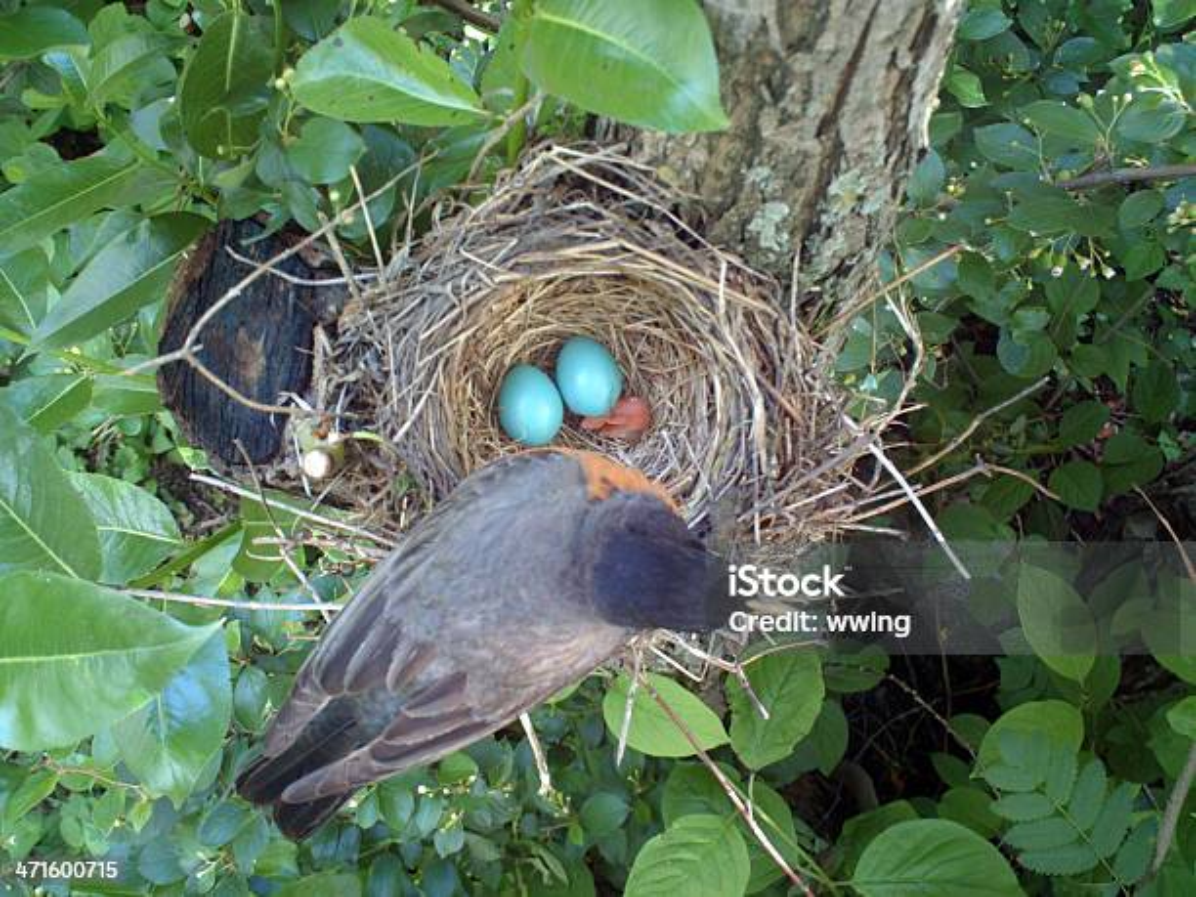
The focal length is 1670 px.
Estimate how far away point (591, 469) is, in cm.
60.2
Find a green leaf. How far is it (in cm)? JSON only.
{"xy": [382, 79], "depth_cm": 45.7}
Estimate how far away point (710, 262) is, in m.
0.554
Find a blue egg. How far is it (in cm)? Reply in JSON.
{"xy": [589, 378], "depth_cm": 65.2}
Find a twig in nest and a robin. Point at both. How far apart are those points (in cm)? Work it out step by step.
Twig in nest: at (237, 294), depth ≈ 52.9 cm
Robin: at (483, 622), depth ≈ 58.0 cm
Offset across the image ≈ 13.2 cm
Depth offset = 58.0 − 52.9 = 5.1 cm
Distance = √(offset across the image² + depth offset²) = √(13.2² + 5.1²) = 14.2 cm
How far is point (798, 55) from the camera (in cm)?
46.2
